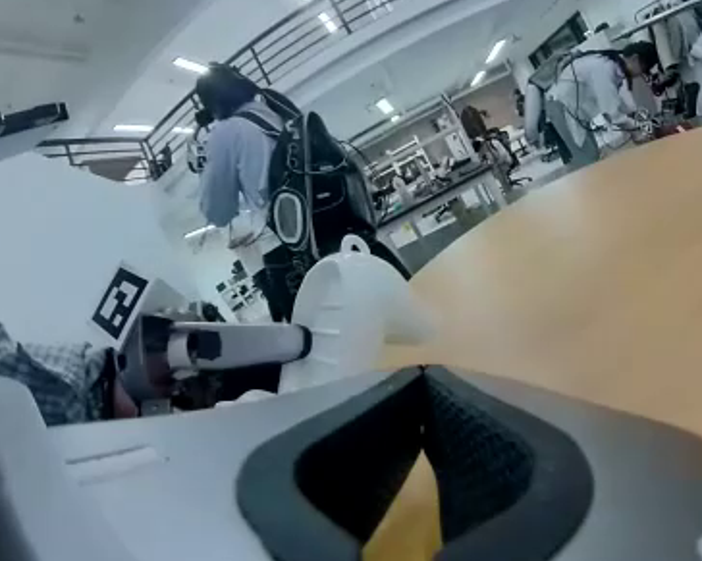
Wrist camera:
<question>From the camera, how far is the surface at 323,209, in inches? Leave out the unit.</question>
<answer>38.4</answer>
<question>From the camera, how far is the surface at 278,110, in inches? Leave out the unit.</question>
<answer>41.4</answer>
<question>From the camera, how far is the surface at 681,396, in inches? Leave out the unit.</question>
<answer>3.8</answer>
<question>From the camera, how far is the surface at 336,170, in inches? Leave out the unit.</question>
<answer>37.6</answer>
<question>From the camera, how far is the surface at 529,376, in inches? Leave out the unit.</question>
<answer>7.8</answer>
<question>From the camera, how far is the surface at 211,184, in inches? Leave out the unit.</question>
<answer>42.1</answer>
